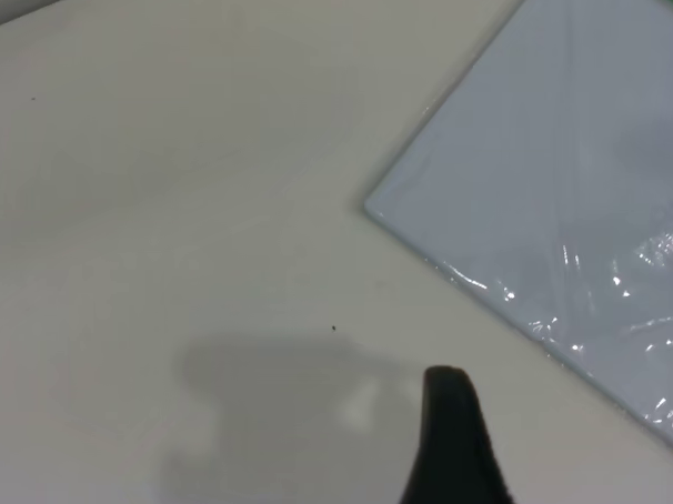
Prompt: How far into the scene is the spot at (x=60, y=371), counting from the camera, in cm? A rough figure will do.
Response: 36cm

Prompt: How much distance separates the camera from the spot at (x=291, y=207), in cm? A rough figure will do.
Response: 39cm

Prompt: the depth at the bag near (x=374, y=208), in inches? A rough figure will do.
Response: 15in

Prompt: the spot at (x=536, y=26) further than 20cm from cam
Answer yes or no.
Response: Yes

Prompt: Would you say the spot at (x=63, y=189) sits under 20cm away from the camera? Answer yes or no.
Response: No

